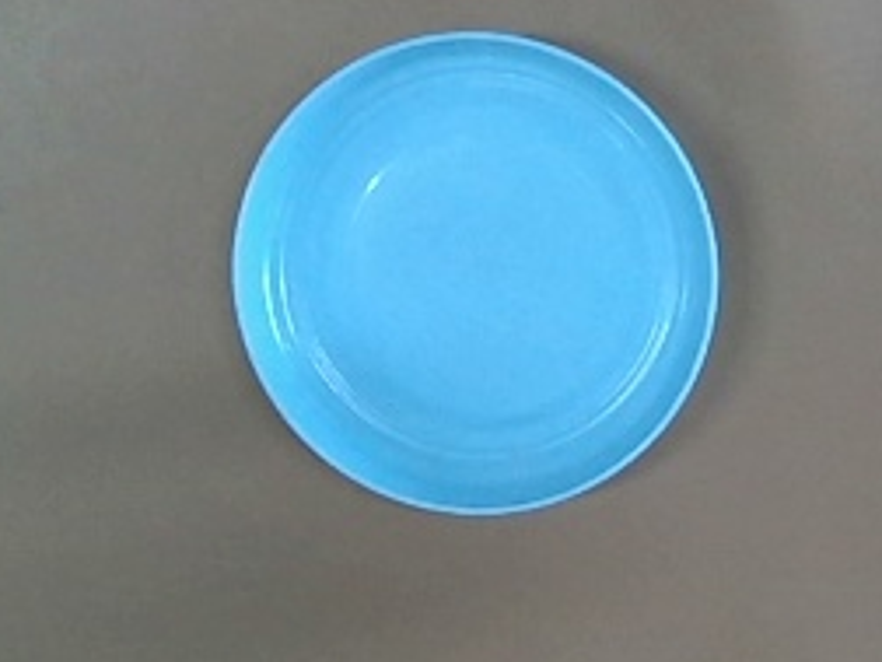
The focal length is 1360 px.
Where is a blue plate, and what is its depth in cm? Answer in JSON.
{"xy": [470, 236], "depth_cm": 57.0}
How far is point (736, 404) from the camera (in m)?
0.580
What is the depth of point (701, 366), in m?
0.579
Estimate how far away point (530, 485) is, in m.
0.567
